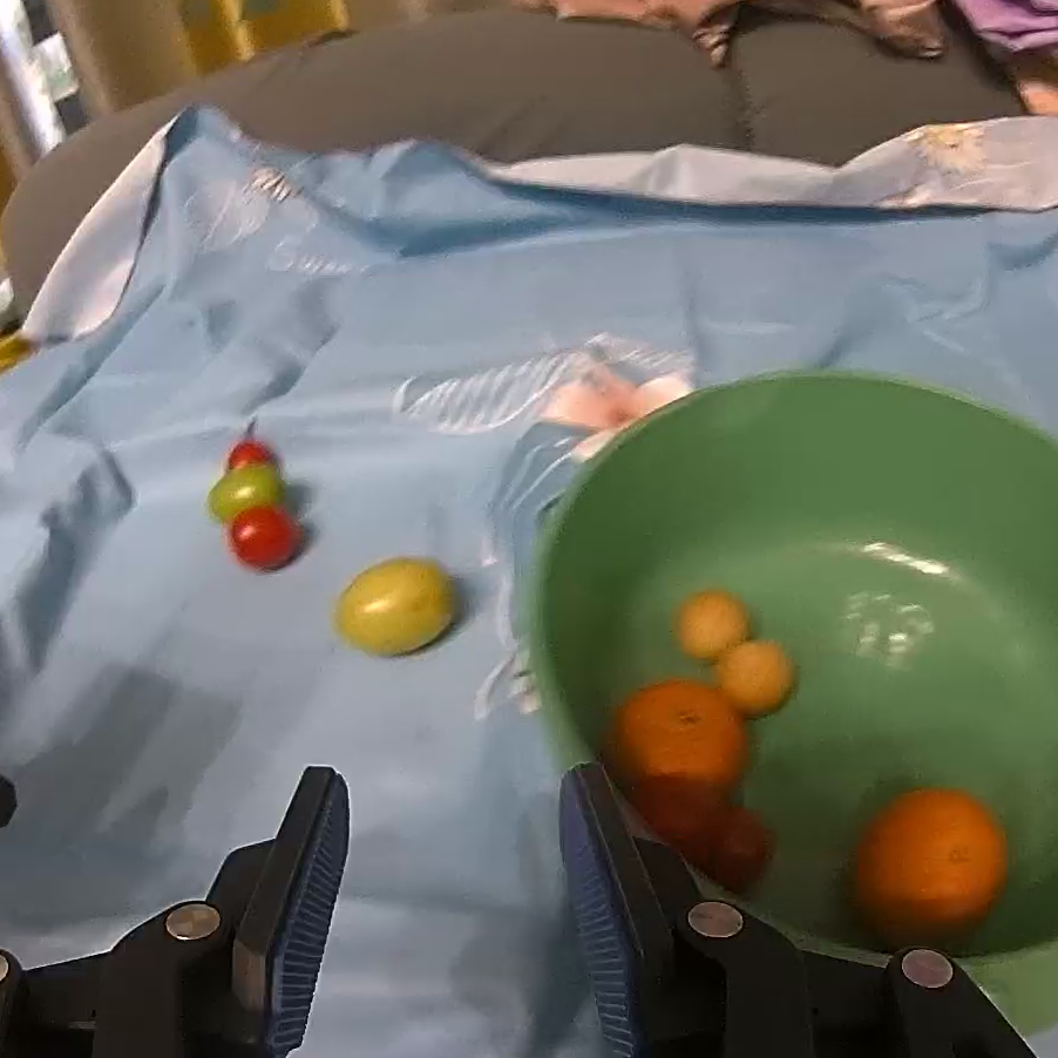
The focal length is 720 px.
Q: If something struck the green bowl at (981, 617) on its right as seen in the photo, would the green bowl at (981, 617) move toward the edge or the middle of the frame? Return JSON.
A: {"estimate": "the middle"}
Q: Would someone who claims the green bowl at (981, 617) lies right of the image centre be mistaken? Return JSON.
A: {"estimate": "no"}
